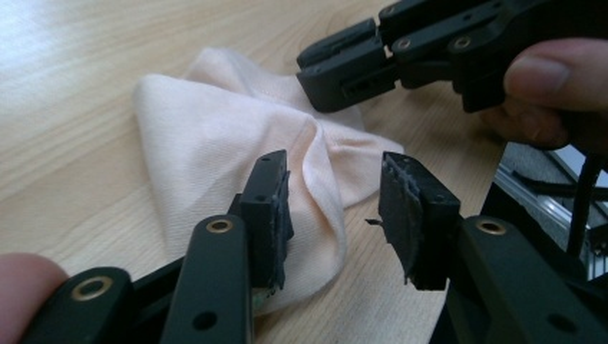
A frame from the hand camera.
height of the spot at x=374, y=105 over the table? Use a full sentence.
Measured up from the table, the spot at x=374, y=105 is at 0.000 m.

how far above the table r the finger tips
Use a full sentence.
To bring its tips level with the table, the hand must descend 0.018 m.

